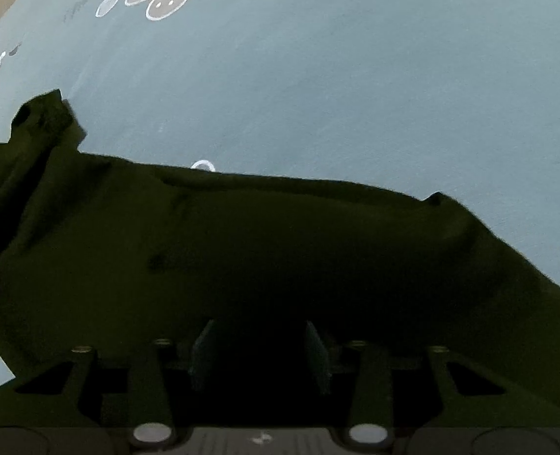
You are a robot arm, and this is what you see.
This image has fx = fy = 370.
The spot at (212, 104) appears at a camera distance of 27.2 centimeters.
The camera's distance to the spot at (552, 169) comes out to 18.4 centimeters.
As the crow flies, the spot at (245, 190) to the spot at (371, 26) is 17.5 centimeters.
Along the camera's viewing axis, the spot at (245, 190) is 22.7 centimeters out.
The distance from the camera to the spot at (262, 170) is 23.7 centimeters.
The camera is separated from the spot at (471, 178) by 19.8 centimeters.
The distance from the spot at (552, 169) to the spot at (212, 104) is 25.0 centimeters.
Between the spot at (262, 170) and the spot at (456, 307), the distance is 14.6 centimeters.
